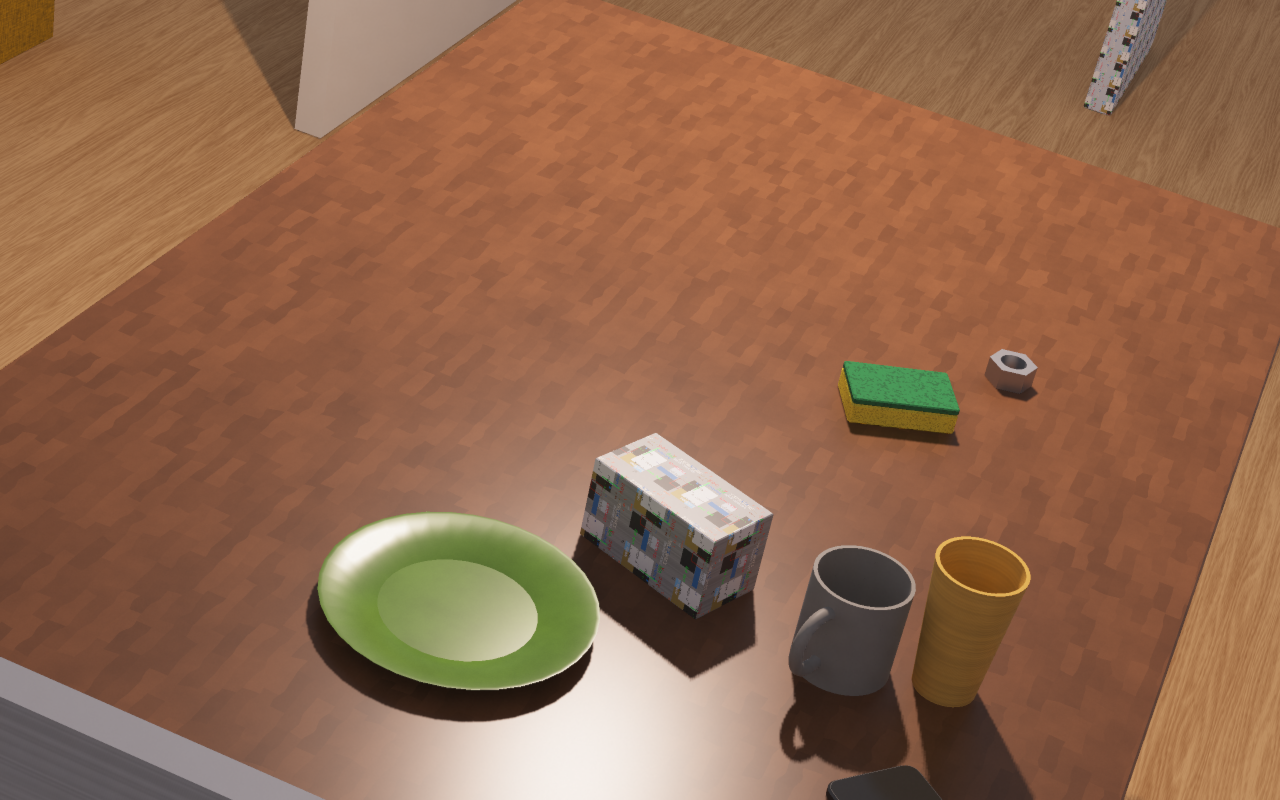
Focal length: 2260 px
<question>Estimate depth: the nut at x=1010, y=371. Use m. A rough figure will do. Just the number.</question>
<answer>2.0</answer>
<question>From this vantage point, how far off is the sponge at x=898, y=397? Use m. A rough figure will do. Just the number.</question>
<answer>2.0</answer>
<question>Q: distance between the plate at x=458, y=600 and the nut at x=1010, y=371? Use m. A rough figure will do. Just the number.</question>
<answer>0.6</answer>
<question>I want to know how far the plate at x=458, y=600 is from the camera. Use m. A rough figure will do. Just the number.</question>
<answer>1.6</answer>
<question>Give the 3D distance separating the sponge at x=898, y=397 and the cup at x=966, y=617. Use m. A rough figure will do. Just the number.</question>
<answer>0.4</answer>
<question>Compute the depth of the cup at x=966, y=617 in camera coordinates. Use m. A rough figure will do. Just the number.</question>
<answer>1.6</answer>
